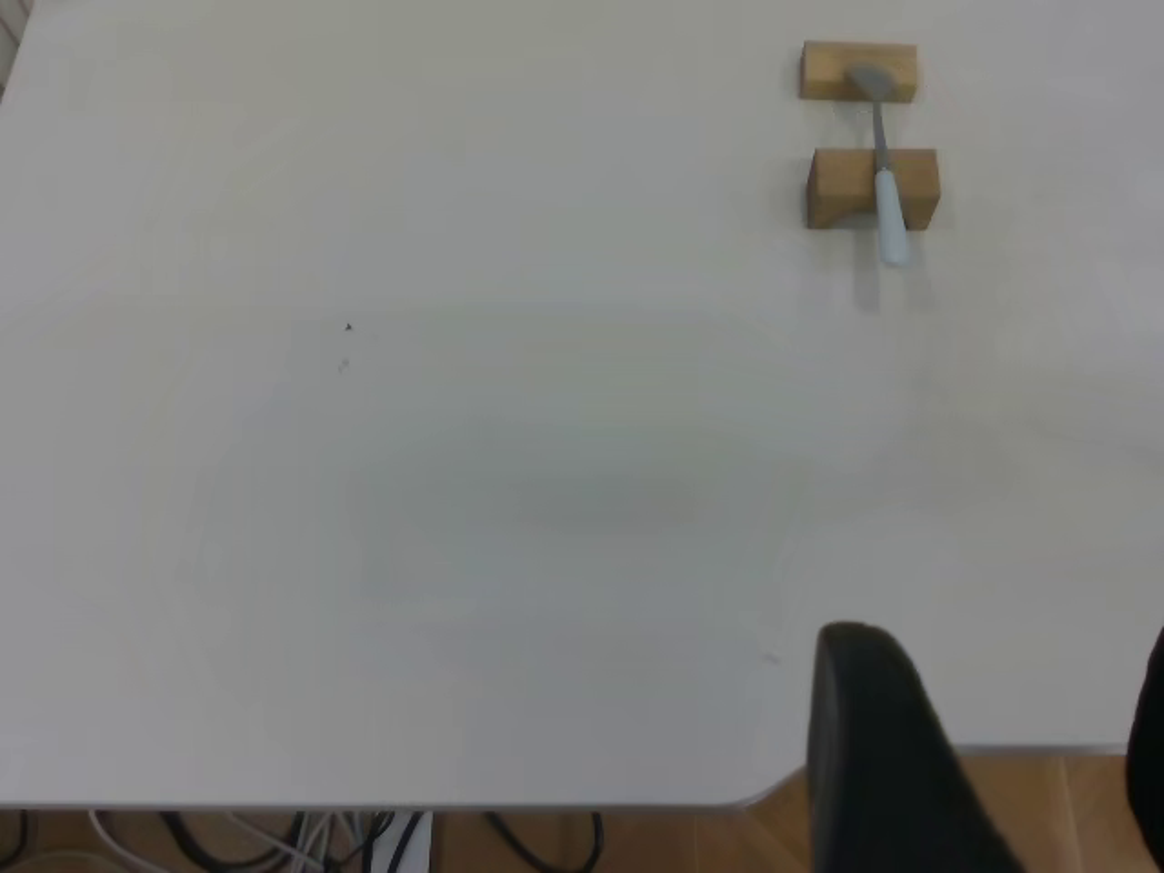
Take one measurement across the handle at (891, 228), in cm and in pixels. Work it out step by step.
Physical span ≈ 5.0 cm
Opposite edges: (885, 169), (896, 265)
Span in the image = √((896 - 885)² + (265 - 169)²) = 97 px
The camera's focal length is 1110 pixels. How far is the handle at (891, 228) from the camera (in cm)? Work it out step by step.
Depth = focal length × physical span / span in the image = 1110 × 5.0 / 97 = 57.2 cm
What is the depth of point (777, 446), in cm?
52.4
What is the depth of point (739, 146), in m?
0.603
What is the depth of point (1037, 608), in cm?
48.7
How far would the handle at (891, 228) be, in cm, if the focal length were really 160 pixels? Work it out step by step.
Depth = focal length × physical span / span in the image = 160 × 5.0 / 97 = 8.2 cm
